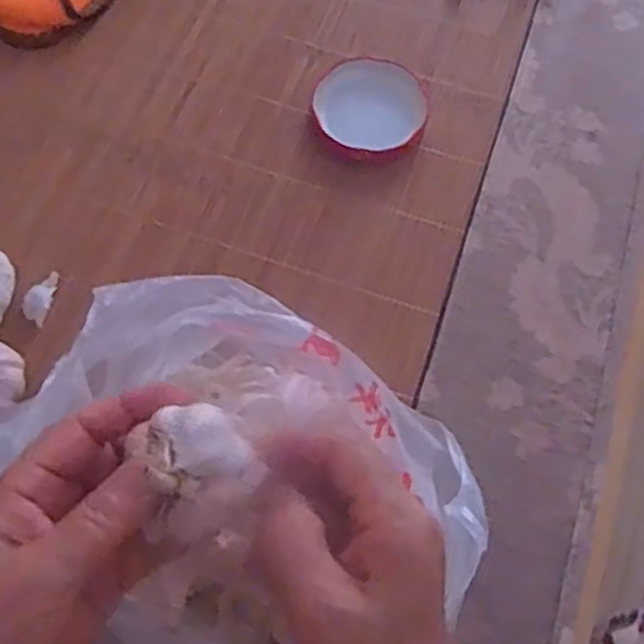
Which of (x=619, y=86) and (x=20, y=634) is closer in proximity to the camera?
(x=20, y=634)

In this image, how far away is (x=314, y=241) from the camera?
0.494 meters

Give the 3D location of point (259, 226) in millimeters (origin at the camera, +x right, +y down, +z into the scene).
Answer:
(-42, -67, 498)

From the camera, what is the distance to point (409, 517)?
28.8cm

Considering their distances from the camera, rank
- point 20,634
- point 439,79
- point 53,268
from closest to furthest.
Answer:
point 20,634 < point 53,268 < point 439,79

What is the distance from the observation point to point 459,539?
364 millimetres

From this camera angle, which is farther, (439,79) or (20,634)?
(439,79)

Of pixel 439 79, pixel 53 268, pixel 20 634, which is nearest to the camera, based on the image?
pixel 20 634

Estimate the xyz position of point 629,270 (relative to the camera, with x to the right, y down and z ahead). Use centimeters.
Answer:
(20.4, -3.6, 47.5)

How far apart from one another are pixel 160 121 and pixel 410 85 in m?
0.185

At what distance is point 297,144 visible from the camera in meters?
0.517

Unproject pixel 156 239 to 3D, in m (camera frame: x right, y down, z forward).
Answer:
(-0.110, -0.058, 0.495)

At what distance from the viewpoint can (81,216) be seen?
50.3cm

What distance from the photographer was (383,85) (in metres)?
0.522

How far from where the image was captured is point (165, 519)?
30.8 cm

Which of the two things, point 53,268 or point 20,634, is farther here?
point 53,268

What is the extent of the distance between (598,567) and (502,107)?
2.105 feet

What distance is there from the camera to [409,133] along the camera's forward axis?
51.3cm

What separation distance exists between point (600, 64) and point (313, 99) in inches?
8.90

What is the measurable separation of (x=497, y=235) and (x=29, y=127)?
0.342m

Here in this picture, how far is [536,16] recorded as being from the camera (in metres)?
0.564

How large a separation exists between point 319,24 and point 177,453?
392 millimetres

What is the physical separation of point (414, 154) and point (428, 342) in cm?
14.1
